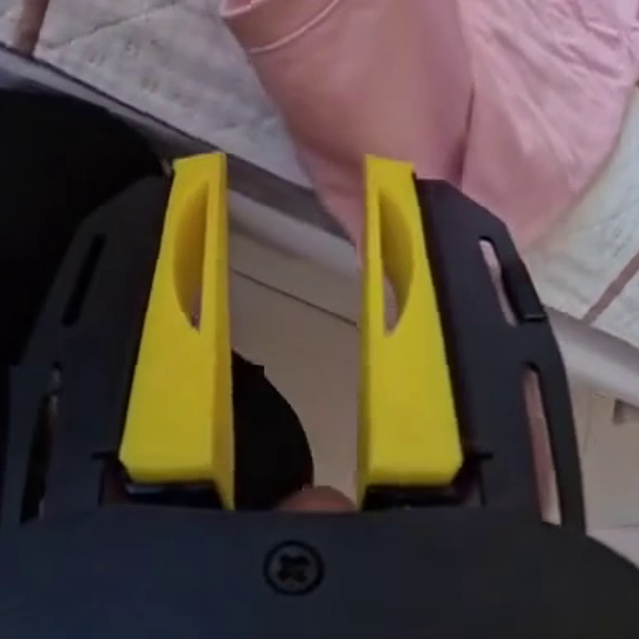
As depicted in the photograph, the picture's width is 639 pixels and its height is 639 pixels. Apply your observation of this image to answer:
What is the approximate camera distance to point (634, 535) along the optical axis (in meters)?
1.183

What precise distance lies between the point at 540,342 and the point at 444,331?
0.018 meters

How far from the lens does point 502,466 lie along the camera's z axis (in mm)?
65

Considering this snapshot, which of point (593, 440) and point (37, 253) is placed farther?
point (593, 440)

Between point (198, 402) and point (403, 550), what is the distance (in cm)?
3.7

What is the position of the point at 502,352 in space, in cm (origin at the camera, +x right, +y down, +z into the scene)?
(3.1, 0.6, 7.7)

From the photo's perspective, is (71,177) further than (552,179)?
No

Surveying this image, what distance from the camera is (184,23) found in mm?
157

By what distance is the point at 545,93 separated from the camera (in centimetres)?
19.4

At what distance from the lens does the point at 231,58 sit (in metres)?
0.168

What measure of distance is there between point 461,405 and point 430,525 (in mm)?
22

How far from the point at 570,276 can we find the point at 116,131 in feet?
0.862

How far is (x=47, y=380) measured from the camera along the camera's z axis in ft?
0.231

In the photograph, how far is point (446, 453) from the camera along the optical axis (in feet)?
0.220

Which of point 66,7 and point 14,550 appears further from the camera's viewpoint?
point 66,7

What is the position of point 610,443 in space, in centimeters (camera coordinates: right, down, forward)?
(78.3, 36.8, 111.8)

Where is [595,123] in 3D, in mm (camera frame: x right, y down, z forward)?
(150, -98, 207)

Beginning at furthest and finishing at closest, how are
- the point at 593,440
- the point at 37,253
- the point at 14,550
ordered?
1. the point at 593,440
2. the point at 37,253
3. the point at 14,550

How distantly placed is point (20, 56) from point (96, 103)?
0.045 meters

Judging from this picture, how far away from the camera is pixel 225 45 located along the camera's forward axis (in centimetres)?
16.4

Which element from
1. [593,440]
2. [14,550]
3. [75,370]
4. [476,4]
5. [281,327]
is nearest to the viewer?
[14,550]

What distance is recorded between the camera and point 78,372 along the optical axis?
0.234ft
